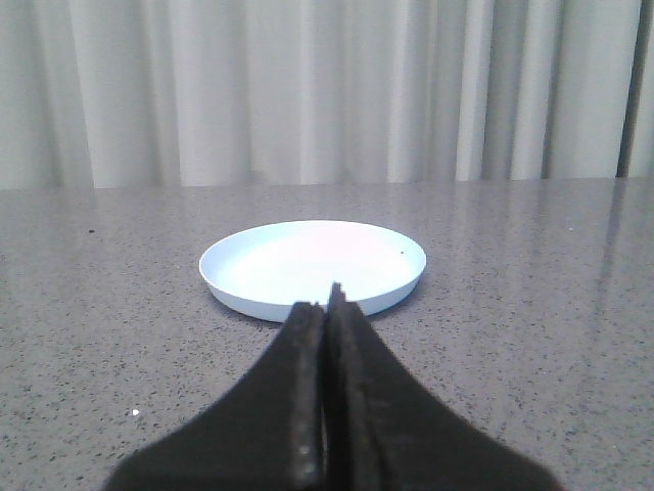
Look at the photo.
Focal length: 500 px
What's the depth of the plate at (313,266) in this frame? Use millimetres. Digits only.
446
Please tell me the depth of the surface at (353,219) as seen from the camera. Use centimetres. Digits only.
58.7
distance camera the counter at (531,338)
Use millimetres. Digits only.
326
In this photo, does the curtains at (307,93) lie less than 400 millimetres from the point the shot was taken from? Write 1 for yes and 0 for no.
0
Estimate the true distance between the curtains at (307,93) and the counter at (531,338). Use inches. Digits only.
19.3
